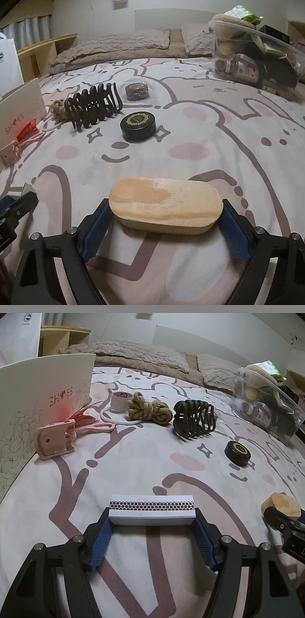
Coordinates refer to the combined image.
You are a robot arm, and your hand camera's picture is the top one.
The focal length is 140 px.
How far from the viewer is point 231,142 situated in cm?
17.1

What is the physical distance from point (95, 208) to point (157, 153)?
0.299 feet

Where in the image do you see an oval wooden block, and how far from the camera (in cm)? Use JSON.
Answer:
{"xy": [164, 203], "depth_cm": 9.7}

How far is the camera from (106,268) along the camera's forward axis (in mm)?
80

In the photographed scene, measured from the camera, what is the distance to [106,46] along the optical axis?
67.5 centimetres

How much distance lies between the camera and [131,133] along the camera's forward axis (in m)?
0.184

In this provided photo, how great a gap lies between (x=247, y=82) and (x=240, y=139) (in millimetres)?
347

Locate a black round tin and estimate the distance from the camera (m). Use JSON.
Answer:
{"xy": [139, 125], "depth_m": 0.184}

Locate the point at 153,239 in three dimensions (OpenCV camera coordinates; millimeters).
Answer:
(0, 67, 98)

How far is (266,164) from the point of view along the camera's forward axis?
0.453 ft

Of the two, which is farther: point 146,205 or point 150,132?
point 150,132

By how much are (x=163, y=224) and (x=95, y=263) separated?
66 mm

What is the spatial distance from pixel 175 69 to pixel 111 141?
415 millimetres

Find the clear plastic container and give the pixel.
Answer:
[258,59]

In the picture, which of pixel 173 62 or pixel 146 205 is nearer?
pixel 146 205

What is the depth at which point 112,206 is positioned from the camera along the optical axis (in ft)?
0.325

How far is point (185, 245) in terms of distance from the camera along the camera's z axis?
9.1 cm

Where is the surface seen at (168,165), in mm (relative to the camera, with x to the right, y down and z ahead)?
(16, 14, 152)

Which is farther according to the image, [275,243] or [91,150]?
[91,150]

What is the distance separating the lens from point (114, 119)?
0.772 feet
